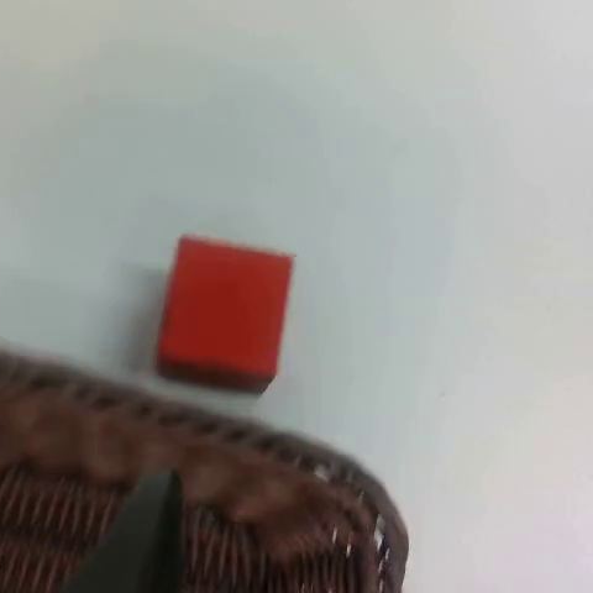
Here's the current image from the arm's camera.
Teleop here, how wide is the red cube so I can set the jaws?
4.4 centimeters
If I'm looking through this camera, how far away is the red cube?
28.6 centimeters
